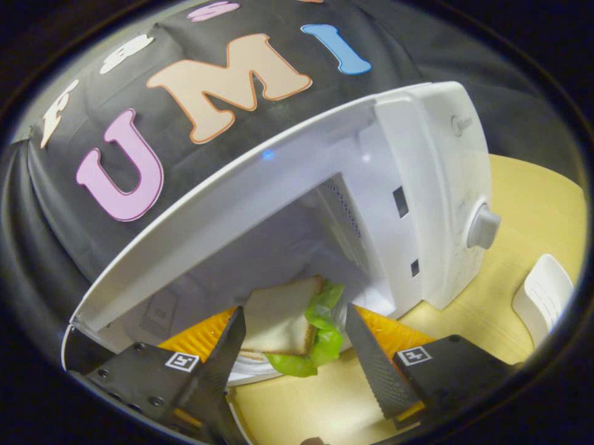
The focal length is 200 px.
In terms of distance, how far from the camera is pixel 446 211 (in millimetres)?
97

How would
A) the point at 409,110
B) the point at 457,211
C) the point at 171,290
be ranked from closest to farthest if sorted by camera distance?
the point at 409,110 < the point at 457,211 < the point at 171,290

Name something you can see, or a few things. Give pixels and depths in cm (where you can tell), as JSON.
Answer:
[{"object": "desk", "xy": [532, 204]}, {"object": "white plate", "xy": [253, 366], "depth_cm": 17.7}, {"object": "microwave oven", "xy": [421, 198], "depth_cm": 10.8}, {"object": "sandwich", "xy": [281, 324], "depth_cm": 18.7}]

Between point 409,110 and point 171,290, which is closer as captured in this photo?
point 409,110

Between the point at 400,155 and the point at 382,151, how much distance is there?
11 millimetres

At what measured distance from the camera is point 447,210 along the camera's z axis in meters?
0.096

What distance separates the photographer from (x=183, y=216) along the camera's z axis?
84 millimetres

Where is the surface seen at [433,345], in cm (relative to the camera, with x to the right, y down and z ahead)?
(6.8, 6.8, 6.0)

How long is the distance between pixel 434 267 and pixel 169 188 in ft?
1.750

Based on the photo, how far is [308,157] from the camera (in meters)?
0.091

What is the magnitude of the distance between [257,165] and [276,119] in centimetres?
42.5

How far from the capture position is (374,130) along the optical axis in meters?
0.093

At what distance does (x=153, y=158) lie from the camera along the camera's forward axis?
1.207ft

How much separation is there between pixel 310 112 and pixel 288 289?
469 millimetres

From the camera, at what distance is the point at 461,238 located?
11.1cm

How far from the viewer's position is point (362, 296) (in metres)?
0.217

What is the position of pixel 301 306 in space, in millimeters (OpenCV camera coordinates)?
(5, 105, 200)
